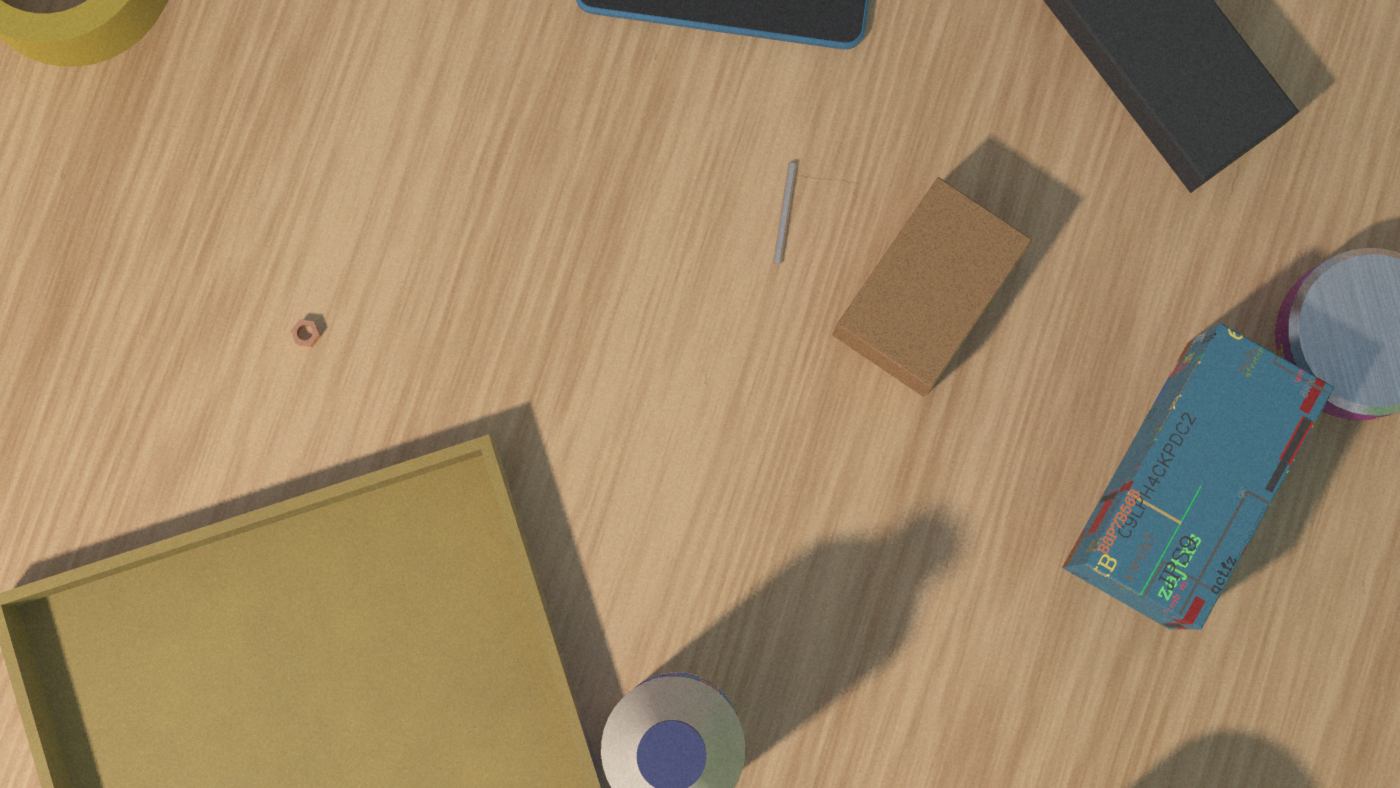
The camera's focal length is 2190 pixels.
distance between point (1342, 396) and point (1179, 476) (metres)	0.107
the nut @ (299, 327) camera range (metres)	1.124
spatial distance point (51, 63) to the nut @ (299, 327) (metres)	0.192
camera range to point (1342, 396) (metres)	1.089
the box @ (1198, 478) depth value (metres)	1.047
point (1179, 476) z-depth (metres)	1.047
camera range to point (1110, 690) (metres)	1.109
